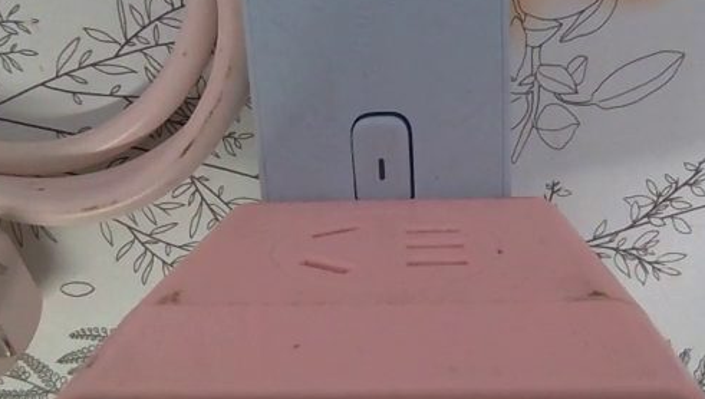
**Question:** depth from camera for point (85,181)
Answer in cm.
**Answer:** Looks like 12.7 cm.

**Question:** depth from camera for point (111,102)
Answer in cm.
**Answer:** Looks like 13.5 cm.

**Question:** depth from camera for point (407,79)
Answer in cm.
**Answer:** Looks like 10.1 cm.

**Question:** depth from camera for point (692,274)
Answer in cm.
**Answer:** Looks like 13.5 cm.

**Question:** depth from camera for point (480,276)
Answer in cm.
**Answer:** Looks like 7.3 cm.

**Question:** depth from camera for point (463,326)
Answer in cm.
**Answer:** Looks like 6.2 cm.

